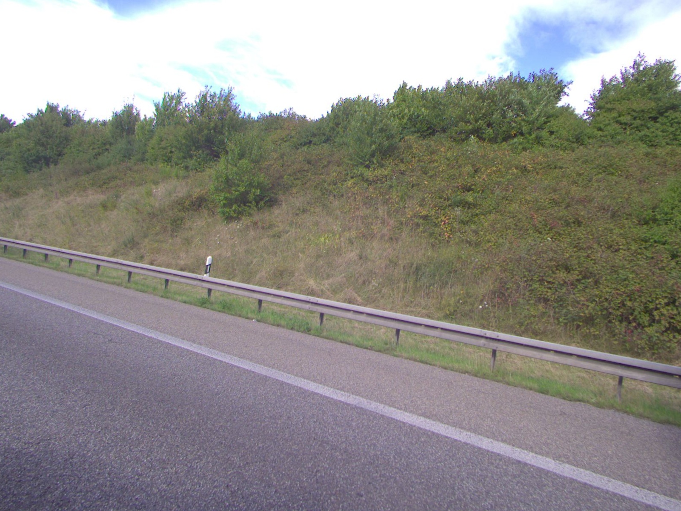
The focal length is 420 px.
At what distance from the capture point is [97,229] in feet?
81.4

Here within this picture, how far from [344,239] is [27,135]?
48.7 meters

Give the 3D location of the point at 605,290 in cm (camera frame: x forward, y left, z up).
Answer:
(994, -633, -81)

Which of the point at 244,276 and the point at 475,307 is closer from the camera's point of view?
the point at 475,307

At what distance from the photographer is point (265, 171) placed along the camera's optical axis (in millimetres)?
26327

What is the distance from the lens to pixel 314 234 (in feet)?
60.5

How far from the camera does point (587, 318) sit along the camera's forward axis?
10195mm

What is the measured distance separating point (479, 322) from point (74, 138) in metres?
49.2

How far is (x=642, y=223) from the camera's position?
12.3m

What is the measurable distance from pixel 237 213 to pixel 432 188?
10.3 meters

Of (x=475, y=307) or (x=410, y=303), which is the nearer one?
(x=475, y=307)

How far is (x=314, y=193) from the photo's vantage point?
22360mm

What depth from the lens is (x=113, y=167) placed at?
3928 cm

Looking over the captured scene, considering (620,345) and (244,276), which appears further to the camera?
(244,276)

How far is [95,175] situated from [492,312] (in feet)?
118

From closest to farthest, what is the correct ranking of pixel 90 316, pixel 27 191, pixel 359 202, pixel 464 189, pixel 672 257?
1. pixel 90 316
2. pixel 672 257
3. pixel 464 189
4. pixel 359 202
5. pixel 27 191

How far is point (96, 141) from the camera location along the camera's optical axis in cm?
4446

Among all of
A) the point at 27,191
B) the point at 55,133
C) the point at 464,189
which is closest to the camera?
the point at 464,189

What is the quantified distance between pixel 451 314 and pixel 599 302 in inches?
143

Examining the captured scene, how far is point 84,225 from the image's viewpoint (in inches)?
1020

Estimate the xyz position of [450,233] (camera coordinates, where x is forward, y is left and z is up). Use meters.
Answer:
(16.32, -4.30, 0.81)

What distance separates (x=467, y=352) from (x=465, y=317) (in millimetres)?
1808

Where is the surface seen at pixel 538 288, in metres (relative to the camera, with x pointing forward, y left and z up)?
(11.17, -5.30, -0.86)
